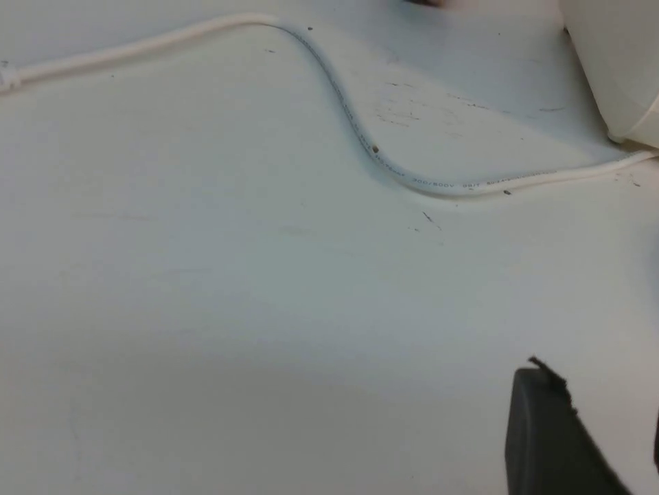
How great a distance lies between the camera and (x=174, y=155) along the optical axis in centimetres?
29.7

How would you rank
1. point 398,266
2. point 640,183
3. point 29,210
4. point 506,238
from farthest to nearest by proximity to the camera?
point 640,183 → point 506,238 → point 398,266 → point 29,210

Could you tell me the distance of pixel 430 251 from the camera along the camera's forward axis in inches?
11.66

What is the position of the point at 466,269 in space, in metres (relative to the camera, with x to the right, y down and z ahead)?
(0.066, 0.011, 0.293)

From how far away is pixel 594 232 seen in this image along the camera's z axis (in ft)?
1.122

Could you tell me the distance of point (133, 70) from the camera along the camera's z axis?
1.097ft

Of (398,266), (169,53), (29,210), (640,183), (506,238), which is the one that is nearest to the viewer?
(29,210)

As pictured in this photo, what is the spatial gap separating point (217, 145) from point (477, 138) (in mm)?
162

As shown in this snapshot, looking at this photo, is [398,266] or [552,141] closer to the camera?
[398,266]

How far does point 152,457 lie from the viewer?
19.8 cm

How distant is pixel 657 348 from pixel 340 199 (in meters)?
0.169

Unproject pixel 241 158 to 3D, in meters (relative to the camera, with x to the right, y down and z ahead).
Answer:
(-0.043, -0.044, 0.308)

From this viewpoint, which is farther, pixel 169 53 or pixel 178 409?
pixel 169 53

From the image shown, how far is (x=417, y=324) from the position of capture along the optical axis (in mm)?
263

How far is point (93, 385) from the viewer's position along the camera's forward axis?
0.687 feet

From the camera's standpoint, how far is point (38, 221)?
0.823 feet

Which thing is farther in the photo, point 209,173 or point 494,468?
point 209,173

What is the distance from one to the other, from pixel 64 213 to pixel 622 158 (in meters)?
0.339

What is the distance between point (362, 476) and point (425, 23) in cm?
36.7

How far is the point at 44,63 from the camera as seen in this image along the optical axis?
1.022 ft

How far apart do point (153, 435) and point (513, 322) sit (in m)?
0.161

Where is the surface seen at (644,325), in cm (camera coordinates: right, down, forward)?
(15.6, 3.9, 29.8)

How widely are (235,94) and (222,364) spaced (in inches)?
6.77
